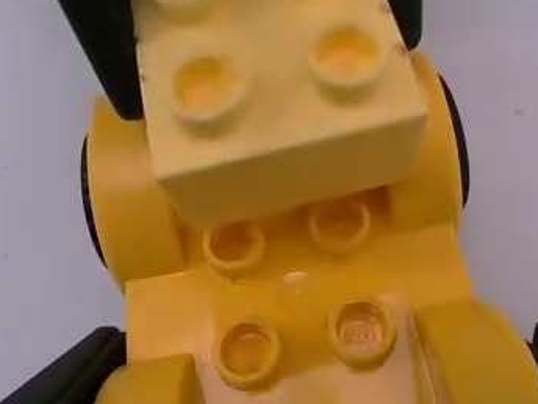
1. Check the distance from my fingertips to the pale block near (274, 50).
2.0 in from the fingertips.
